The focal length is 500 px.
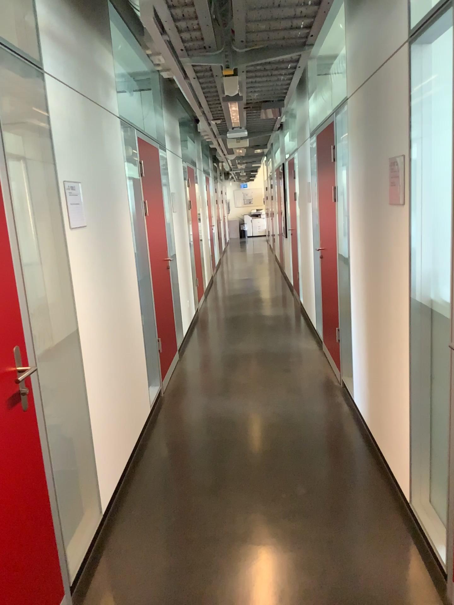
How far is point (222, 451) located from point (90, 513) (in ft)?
3.37

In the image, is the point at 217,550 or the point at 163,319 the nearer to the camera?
the point at 217,550

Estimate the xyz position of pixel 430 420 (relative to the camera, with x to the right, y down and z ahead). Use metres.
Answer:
(0.91, 0.55, 2.22)

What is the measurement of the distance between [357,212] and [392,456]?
140cm

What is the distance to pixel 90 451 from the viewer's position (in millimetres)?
2398

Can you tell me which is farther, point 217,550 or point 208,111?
point 208,111

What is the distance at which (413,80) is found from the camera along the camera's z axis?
2066mm

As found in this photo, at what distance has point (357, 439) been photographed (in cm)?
322

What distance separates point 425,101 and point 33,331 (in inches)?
70.1

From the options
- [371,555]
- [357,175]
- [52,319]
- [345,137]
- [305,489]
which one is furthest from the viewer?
[345,137]

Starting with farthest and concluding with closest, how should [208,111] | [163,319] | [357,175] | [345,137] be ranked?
1. [163,319]
2. [208,111]
3. [345,137]
4. [357,175]

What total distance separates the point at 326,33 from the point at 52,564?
3294mm

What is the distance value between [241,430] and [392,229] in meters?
1.79

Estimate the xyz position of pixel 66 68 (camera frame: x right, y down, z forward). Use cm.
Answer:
(-76, -108, 237)

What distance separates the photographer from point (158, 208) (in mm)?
4523

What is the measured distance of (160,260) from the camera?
14.9ft

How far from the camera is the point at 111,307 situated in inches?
115

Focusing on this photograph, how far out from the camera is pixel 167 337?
4805 mm

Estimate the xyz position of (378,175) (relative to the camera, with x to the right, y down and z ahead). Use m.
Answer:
(0.77, -0.61, 2.54)

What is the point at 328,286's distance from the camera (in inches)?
166

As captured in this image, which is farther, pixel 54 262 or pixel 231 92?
pixel 231 92

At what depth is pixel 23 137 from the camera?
6.15 ft

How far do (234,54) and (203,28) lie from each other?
228mm
